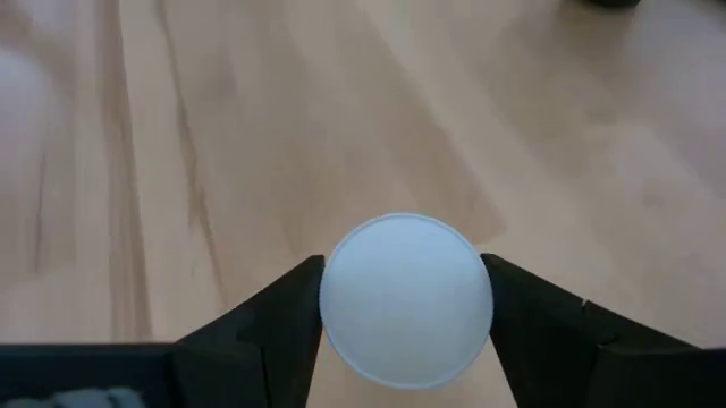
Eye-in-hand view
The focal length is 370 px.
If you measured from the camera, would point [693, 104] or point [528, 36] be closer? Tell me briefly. Point [693, 104], it seems.
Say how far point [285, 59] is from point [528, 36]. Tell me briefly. ~22.2 cm
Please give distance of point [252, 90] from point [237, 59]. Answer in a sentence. My estimate is 4.5 cm.
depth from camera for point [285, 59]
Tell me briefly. 33.4 cm, roughly.
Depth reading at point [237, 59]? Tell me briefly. Roughly 33.8 cm.
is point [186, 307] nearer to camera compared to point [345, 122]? Yes.
